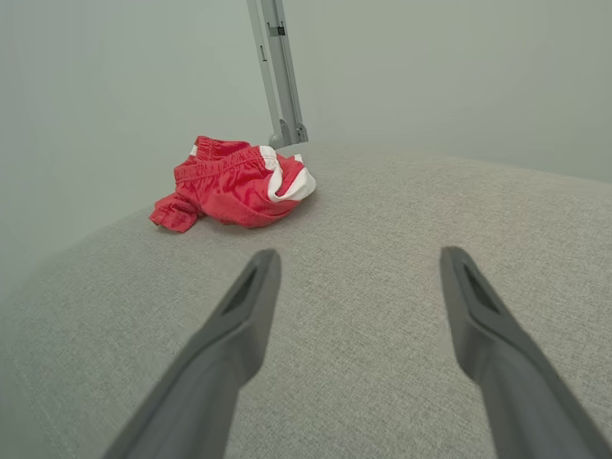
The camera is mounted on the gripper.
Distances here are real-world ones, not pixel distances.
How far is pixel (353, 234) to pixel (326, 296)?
8.2 centimetres.
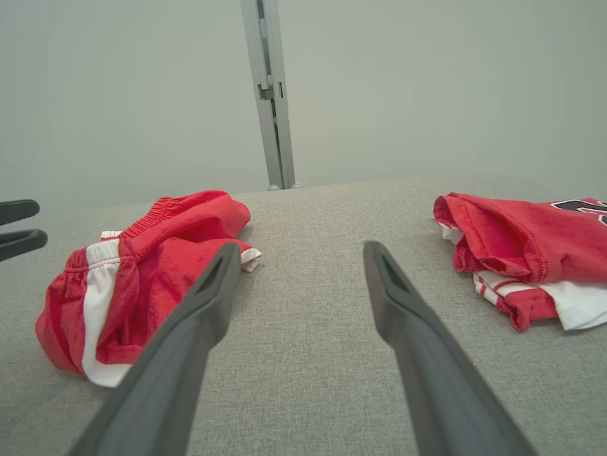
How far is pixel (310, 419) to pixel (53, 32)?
96.4 centimetres.
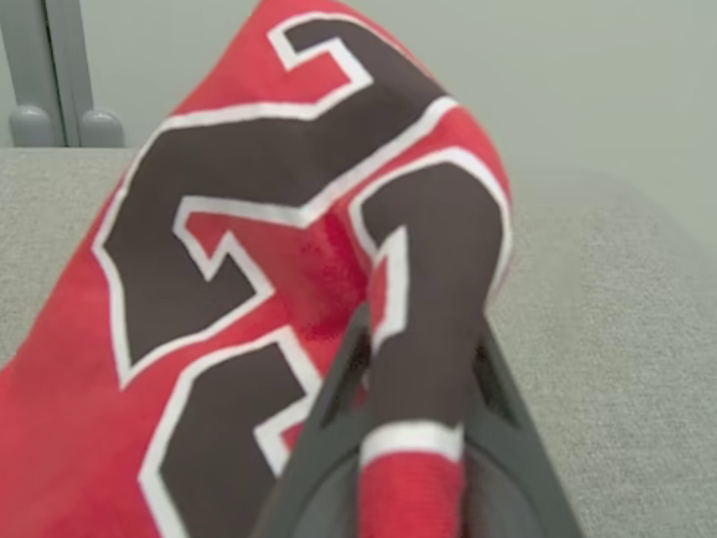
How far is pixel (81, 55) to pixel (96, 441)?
67.8 centimetres.
